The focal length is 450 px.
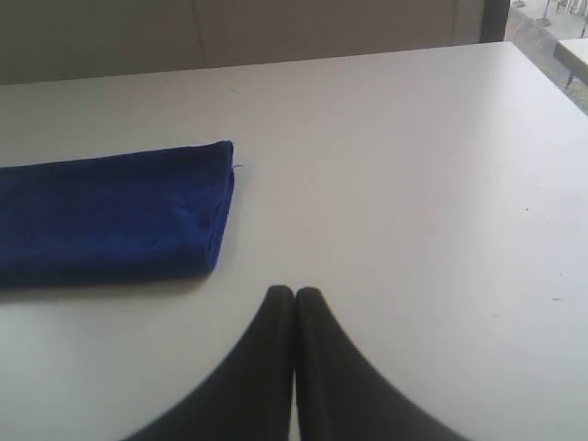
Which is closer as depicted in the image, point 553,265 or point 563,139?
point 553,265

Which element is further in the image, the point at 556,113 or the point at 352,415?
the point at 556,113

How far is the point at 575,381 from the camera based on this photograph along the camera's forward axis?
252mm

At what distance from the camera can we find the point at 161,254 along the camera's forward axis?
1.133 feet

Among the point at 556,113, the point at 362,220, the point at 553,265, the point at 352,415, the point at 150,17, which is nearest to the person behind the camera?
the point at 352,415

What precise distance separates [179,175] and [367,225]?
0.630 feet

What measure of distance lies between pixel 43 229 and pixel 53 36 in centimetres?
72.2

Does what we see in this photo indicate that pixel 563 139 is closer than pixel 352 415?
No

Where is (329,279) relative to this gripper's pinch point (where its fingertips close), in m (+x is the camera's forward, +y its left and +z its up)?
(0.211, -0.027, -0.025)

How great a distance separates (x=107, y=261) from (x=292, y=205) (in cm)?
15.9

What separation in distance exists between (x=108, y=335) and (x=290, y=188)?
0.656 feet

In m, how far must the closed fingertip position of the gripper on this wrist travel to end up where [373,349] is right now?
0.179

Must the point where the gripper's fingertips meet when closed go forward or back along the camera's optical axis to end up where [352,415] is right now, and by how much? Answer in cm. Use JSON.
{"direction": "back", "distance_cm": 5.6}

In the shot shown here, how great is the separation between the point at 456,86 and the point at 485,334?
375 mm

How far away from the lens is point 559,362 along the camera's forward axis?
0.262 meters

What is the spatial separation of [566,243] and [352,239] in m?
0.156

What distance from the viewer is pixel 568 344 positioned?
0.271 metres

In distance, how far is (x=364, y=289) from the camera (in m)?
0.320

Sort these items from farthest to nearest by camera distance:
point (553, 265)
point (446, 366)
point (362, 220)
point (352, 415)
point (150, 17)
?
point (150, 17) → point (362, 220) → point (553, 265) → point (446, 366) → point (352, 415)

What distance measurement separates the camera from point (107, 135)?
558mm

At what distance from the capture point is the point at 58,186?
45.0cm

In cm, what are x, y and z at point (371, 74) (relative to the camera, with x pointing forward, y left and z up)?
(62.9, -10.9, 17.5)

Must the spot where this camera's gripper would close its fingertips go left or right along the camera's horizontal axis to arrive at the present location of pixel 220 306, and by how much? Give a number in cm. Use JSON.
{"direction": "left", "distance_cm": 5.1}

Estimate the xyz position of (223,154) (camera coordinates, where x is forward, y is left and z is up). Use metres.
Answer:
(0.451, 0.069, 0.046)

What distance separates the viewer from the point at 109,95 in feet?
2.186

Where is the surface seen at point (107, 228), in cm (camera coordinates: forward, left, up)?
(38.9, 15.9, -2.3)

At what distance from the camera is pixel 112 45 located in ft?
3.205
